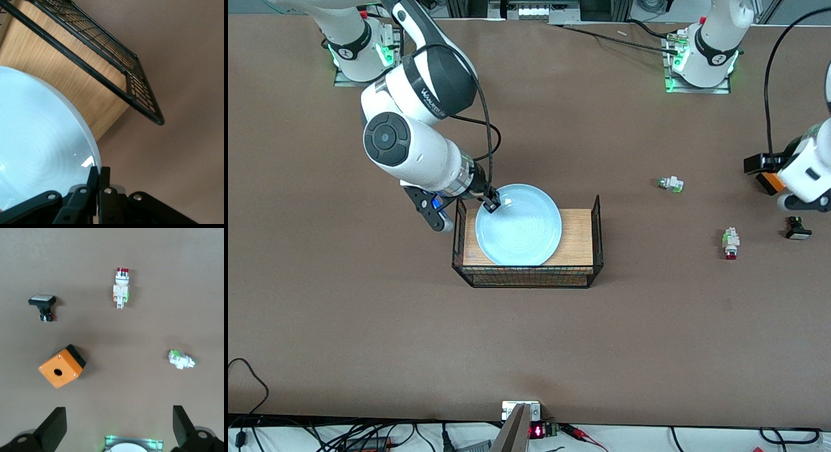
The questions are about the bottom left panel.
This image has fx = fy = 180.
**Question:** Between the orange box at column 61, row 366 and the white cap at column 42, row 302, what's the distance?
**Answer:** 15.4 centimeters.

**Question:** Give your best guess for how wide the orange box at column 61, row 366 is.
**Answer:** 10.0 centimeters.

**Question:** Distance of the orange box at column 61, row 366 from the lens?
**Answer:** 43.4 centimeters.

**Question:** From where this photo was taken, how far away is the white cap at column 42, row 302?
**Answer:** 40.7 centimeters.

